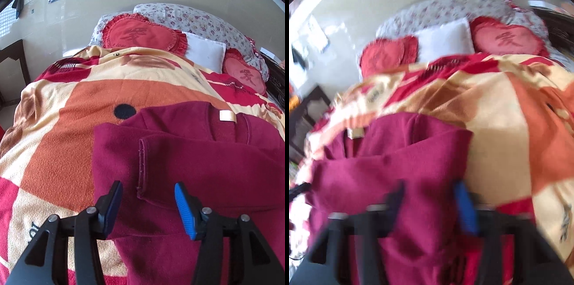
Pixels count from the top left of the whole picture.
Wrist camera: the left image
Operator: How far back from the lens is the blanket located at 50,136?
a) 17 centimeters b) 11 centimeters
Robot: a) 17 centimeters
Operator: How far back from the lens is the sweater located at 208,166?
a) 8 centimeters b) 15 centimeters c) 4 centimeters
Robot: b) 15 centimeters
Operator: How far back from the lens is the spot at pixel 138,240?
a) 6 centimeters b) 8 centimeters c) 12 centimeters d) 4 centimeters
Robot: c) 12 centimeters
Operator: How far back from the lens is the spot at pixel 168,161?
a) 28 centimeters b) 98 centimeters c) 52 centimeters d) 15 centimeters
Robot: d) 15 centimeters
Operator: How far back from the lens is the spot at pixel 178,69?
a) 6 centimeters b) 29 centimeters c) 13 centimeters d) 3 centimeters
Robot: b) 29 centimeters
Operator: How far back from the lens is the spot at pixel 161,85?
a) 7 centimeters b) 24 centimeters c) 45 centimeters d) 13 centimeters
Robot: b) 24 centimeters
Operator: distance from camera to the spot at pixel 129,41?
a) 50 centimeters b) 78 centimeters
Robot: a) 50 centimeters
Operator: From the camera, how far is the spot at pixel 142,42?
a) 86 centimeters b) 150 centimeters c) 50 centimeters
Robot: c) 50 centimeters
